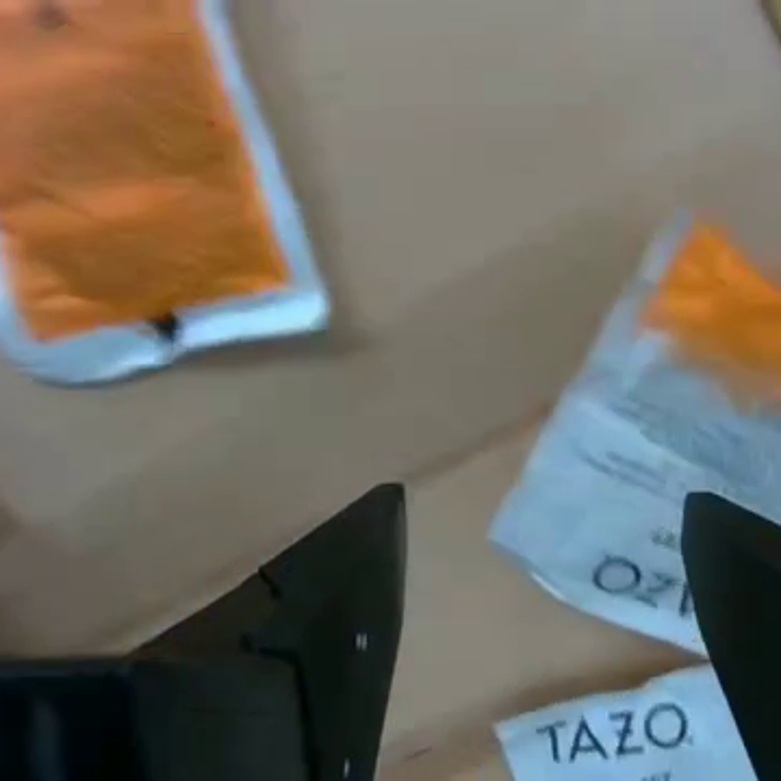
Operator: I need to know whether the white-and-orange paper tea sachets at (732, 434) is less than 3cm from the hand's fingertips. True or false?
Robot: False.
